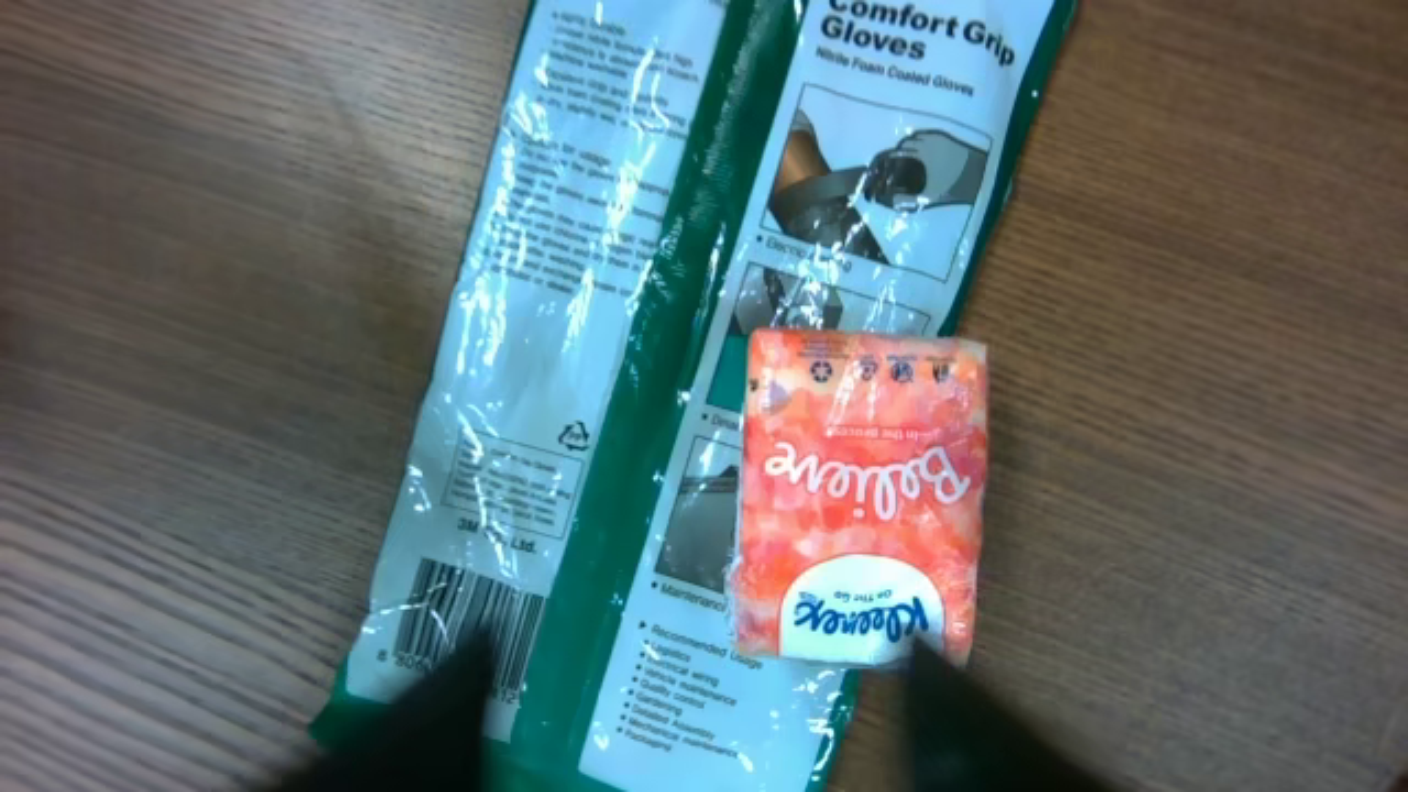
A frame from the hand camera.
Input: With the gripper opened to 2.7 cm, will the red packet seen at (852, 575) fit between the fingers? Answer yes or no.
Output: No
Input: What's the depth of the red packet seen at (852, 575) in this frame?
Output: 15.7 cm
